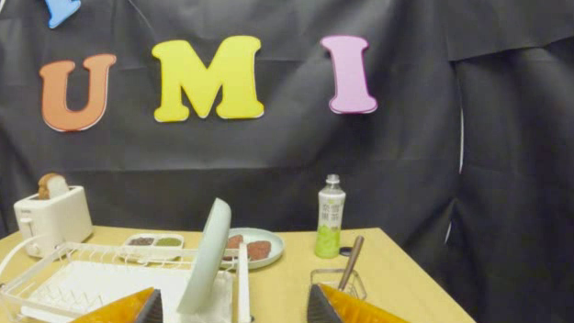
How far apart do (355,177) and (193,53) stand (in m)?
0.679

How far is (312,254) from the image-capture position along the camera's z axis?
67.7cm

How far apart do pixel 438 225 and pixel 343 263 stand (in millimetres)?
573

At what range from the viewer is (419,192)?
3.139 feet

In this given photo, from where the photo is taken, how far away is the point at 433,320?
37.0cm

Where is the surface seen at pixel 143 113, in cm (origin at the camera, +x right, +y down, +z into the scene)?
(-43.6, -17.7, 82.8)

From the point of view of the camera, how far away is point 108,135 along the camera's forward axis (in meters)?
0.814

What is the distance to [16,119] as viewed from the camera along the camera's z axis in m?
0.713

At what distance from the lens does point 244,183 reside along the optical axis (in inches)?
35.25

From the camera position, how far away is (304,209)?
92.5cm

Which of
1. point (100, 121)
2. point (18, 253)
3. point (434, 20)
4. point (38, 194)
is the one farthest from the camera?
point (434, 20)

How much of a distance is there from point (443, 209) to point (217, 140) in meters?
0.846

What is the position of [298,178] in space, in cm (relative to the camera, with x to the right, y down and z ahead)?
(3.8, 6.0, 91.4)

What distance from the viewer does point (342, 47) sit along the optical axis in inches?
35.01

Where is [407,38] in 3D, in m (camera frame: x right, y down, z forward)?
(0.454, -0.506, 0.916)

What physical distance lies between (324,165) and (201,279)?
659mm

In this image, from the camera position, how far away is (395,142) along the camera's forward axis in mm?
938

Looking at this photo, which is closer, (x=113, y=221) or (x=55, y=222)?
(x=55, y=222)

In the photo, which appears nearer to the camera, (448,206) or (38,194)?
(38,194)

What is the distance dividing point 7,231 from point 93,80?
782 millimetres

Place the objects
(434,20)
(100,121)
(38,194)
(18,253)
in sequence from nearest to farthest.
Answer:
(18,253), (38,194), (100,121), (434,20)

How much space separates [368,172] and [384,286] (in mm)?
499

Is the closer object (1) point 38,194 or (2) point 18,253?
(2) point 18,253
